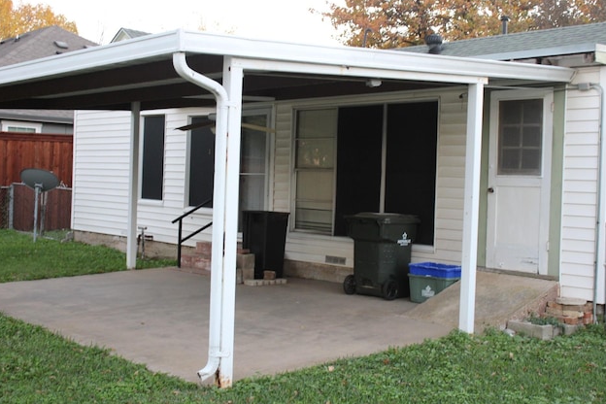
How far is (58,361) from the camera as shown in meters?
5.80

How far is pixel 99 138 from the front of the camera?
14623 mm

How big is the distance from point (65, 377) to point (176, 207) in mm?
7455

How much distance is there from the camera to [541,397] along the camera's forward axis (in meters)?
5.21

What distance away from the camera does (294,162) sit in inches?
424

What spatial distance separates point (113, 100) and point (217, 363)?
5359 mm

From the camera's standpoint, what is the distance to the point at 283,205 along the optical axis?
10.9 meters

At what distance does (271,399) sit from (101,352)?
185 cm

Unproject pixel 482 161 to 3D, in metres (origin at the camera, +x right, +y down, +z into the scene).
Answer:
(2.06, -0.46, 8.54)

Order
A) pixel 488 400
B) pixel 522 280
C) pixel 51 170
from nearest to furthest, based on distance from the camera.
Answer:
1. pixel 488 400
2. pixel 522 280
3. pixel 51 170

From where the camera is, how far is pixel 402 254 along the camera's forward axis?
8.99 metres

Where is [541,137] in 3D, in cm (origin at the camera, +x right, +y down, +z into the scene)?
(261, -71, 811)

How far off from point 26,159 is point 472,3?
53.8ft

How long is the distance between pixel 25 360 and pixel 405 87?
505cm

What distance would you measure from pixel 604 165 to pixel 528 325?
1.86 m

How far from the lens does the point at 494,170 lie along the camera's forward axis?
8.44m

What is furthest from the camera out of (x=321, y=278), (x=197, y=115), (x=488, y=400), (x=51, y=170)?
(x=51, y=170)

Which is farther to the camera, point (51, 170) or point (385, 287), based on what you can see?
point (51, 170)

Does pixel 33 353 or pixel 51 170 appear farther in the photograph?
pixel 51 170

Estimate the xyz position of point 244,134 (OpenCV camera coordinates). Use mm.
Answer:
(-924, -1062, 11697)

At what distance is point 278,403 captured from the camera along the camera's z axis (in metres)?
4.89

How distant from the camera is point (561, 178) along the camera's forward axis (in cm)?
790
